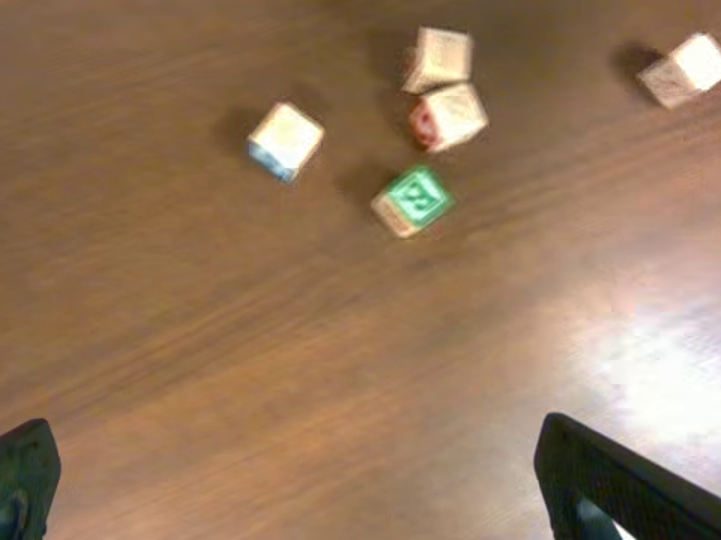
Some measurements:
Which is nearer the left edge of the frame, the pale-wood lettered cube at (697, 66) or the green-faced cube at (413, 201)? The green-faced cube.
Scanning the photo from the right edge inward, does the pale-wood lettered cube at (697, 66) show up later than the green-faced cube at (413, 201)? No.
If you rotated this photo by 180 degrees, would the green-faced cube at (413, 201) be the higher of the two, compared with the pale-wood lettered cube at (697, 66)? Yes.
